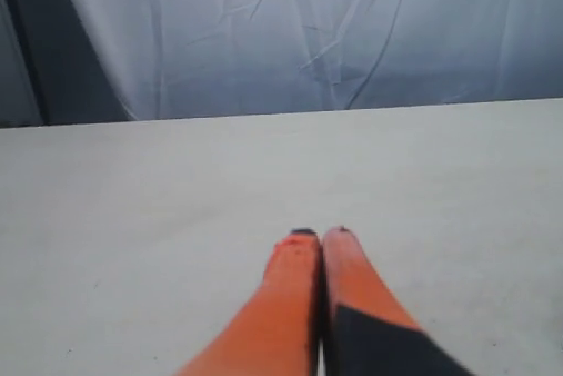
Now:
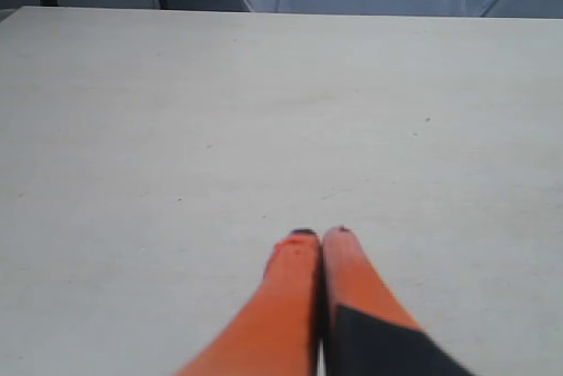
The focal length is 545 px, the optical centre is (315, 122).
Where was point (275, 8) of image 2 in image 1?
[156, 113]
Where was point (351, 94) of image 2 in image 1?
[232, 208]
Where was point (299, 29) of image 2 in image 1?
[180, 138]
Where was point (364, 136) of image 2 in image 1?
[245, 255]
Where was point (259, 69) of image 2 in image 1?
[141, 189]
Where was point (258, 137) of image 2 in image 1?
[142, 270]
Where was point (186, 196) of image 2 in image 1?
[71, 351]
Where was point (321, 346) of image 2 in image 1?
on the gripper
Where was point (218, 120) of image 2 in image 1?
[101, 256]
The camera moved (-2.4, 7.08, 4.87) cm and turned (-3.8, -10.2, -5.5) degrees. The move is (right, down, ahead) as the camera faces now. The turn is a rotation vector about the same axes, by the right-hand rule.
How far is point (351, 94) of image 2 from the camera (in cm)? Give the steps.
Same point in image 1: (232, 208)
Lens distortion: small
Without the rotation = (232, 208) rotated by (3.8, 10.2, 5.5) degrees = (324, 167)
Parallax in y = 167 - 94 = 73 px
Pixels from centre = 167 - 122 = 45 px
Depth = (focal length * move down - pixels from centre * move ahead) / parallax = (545 * 7.08 - 45 * 4.87) / 73 = (3858.6 - 219.15) / 73 = 3639.45 / 73 = 49.9 cm
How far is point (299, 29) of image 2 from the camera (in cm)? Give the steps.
Same point in image 1: (180, 138)
Lens distortion: small
Without the rotation = (180, 138) rotated by (3.8, 10.2, 5.5) degrees = (280, 94)
Parallax in y = 94 - 29 = 65 px
Pixels from centre = 94 - 122 = -28 px
Depth = (focal length * move down - pixels from centre * move ahead) / parallax = (545 * 7.08 - (-28) * 4.87) / 65 = (3858.6 - (-136.36)) / 65 = 3994.96 / 65 = 61.5 cm
